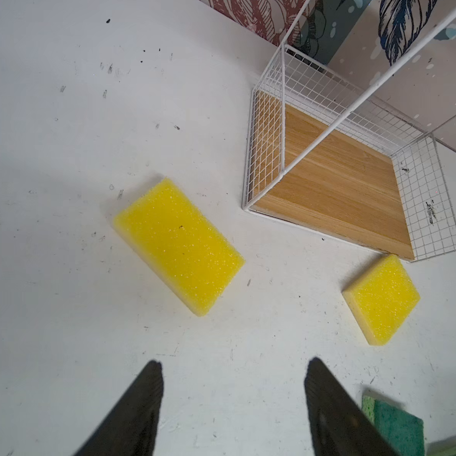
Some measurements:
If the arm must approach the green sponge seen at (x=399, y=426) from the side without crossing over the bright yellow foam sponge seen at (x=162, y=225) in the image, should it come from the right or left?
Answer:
right
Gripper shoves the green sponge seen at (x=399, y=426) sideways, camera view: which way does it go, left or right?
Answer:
right
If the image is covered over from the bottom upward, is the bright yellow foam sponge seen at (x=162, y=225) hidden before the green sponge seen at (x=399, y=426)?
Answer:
no
